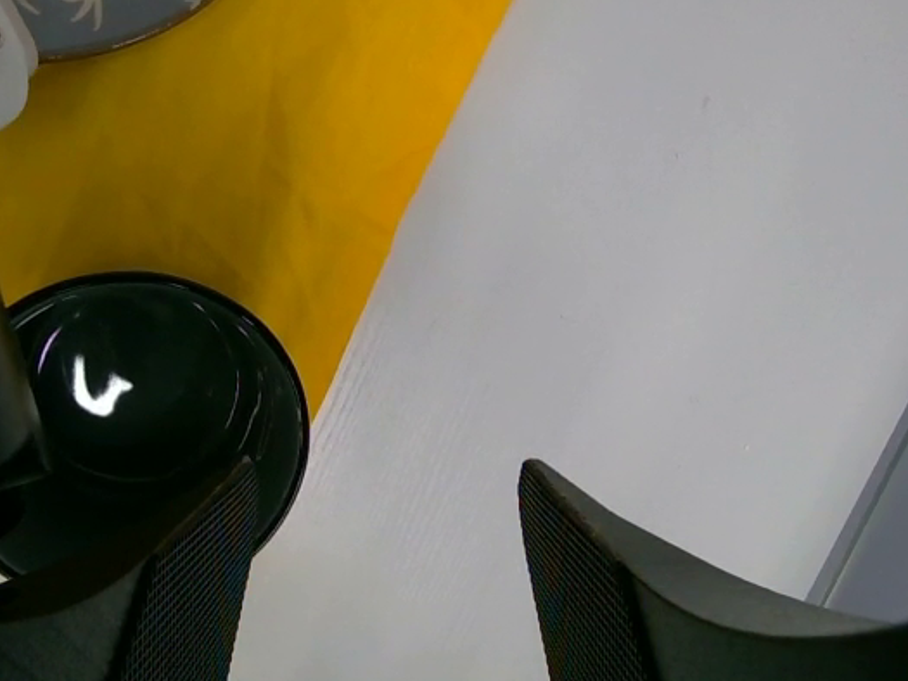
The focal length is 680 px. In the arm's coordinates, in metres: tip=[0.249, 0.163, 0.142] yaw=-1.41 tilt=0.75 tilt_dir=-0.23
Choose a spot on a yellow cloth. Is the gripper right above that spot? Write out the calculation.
Yellow cloth: at (242, 152)
Spot straight below the gripper: (282, 372)
Gap right in the image ≈ -0.013 m
Gap up in the image ≈ 0.082 m
Image right, in the arm's axes = (cos(yaw), sin(yaw)) = (cos(-1.41), sin(-1.41)) = (0.160, -0.987)
Image up, in the arm's axes = (-sin(yaw), cos(yaw)) = (0.987, 0.160)
Move = gap right × image right + gap up × image up = -0.013 × (0.160, -0.987) + 0.082 × (0.987, 0.160) = (0.079, 0.026) m
New position = tip + move = (0.249, 0.163) + (0.079, 0.026) = (0.328, 0.189) m
Length of the move = √(0.079² + 0.026²) = 0.083 m
Lined up (within 0.02 m)? 0.083 ≥ 0.02, so no
